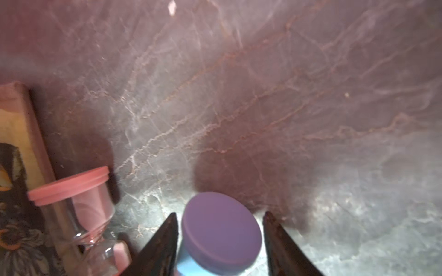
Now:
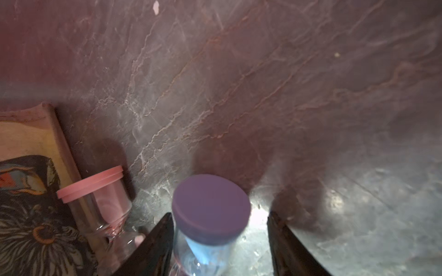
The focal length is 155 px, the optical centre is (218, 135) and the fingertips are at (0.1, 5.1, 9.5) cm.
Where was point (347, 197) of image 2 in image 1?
[338, 223]
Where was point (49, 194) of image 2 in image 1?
[15, 190]
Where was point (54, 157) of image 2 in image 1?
[22, 146]
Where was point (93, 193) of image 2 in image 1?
[74, 196]
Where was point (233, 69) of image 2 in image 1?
[247, 88]
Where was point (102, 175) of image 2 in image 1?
[87, 176]
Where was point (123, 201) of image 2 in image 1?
[106, 206]
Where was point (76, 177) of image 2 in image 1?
[48, 172]
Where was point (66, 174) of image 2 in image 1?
[36, 167]
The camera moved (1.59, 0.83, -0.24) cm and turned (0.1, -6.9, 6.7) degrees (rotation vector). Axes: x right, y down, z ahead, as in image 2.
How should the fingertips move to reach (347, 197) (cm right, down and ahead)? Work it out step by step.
In image 1: (338, 223)
Lens distortion: small
Corrected for the turn = (338, 223) rotated by (-0.1, 6.9, -6.7) degrees = (382, 216)
Shift in x = 382 - 347 = 35 px
Pixels from centre = 382 - 218 = 164 px
Depth = (focal length * move right - pixels from centre * move ahead) / shift = (155 * 1.59 - 164 * (-0.24)) / 35 = (246.45 - (-39.36)) / 35 = 285.81 / 35 = 8.2 cm
Right of the camera ≈ 6.9 cm
Down from the camera ≈ 3.0 cm
Offset = (right, down, depth) - fingertips = (6.9, 3.0, 8.2) - (0.1, 5.1, 9.5) = (6.8, -2.1, -1.3) cm
Between the fingers? no
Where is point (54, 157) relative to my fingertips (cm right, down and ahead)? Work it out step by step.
In image 1: (22, 146)
Lens distortion: small, but non-square pixels can throw off triangulation
Depth by eye ≈ 16.1 cm
Right of the camera ≈ -17.1 cm
Down from the camera ≈ 2.1 cm
Offset = (right, down, depth) - fingertips = (-17.1, 2.1, 16.1) - (0.1, 5.1, 9.5) = (-17.2, -3.0, 6.6) cm
Between the fingers? no
